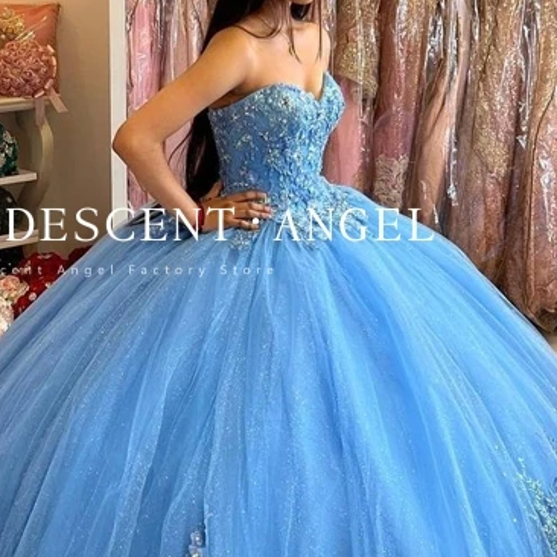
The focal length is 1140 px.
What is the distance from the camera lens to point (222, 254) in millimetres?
2025

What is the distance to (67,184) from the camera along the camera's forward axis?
4114 mm

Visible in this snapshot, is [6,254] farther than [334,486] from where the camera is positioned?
Yes

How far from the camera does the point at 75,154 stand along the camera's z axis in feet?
13.4

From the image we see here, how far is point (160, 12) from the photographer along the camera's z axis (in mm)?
3388

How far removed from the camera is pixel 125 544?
1.69m

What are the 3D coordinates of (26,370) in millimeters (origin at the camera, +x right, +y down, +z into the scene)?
(-452, 165, 2021)

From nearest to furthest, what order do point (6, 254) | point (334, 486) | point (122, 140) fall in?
point (334, 486) → point (122, 140) → point (6, 254)

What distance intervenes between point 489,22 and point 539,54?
18cm

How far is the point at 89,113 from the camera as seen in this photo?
158 inches

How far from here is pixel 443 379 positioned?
1853 mm

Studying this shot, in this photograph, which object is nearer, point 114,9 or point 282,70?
point 282,70

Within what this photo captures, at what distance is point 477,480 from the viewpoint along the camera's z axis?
1.79 metres

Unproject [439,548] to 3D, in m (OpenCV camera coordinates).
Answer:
(0.24, 0.40, 1.70)

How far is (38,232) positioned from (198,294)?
7.34 ft

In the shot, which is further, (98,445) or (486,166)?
(486,166)

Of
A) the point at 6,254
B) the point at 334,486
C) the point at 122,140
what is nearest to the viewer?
the point at 334,486

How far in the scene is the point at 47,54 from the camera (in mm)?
3719

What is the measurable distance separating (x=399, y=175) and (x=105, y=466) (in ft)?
6.52

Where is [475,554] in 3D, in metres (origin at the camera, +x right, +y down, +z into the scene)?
(0.29, 0.41, 1.71)

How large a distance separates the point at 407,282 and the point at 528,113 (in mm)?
1670

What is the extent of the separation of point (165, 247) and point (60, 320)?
237mm

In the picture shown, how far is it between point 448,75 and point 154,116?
161cm
